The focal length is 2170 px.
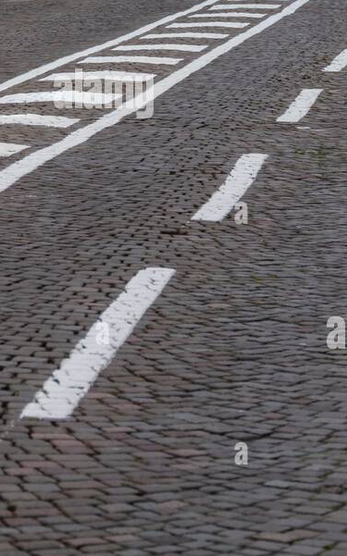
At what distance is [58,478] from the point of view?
5.72 meters

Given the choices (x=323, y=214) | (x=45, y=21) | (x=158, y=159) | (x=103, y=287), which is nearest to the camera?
(x=103, y=287)

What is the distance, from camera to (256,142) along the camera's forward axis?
512 inches

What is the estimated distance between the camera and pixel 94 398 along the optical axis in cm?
662

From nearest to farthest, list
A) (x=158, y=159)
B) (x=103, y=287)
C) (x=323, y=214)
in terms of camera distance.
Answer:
(x=103, y=287) < (x=323, y=214) < (x=158, y=159)

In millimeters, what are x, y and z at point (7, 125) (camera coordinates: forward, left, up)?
(13876, 1063, 978)

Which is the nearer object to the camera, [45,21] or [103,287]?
[103,287]

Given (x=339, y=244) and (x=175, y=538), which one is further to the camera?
(x=339, y=244)

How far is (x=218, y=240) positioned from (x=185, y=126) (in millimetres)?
4321

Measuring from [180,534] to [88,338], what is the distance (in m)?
2.32

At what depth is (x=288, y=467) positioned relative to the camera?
5.89 m

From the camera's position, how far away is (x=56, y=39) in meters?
21.1

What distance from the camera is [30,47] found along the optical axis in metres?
20.2

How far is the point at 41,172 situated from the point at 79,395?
17.1 ft

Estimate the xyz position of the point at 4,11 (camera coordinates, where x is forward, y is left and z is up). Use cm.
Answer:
(2604, 204, 322)

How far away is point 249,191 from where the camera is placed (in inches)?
437

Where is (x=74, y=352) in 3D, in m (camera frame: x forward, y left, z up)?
(7.24, 0.33, -0.25)

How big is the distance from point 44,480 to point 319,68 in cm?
1218

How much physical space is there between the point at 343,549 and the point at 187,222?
16.4 ft

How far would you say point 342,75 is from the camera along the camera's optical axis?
17.1 metres

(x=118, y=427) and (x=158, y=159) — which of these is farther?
(x=158, y=159)

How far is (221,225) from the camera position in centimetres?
1002

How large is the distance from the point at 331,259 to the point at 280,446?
3.15 m
